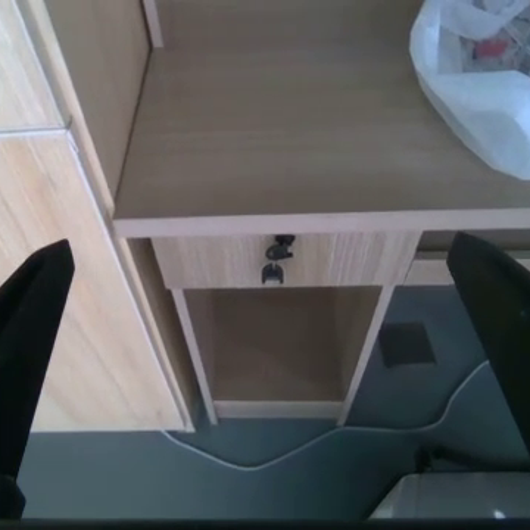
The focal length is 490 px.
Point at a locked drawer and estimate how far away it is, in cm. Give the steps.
Position in the image: (287, 259)
Edge pixels: (160, 263), (411, 258)
Size in pixels = sqrt((411 - 160)^2 + (263 - 258)^2) = 251 px
Physical size ≈ 28.3 cm
Depth = focal length * physical size / size in pixels = 490 * 28.3 / 251 = 55.2 cm
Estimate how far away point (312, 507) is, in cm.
95.1
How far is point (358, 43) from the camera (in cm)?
64.8
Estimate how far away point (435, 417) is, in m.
1.036
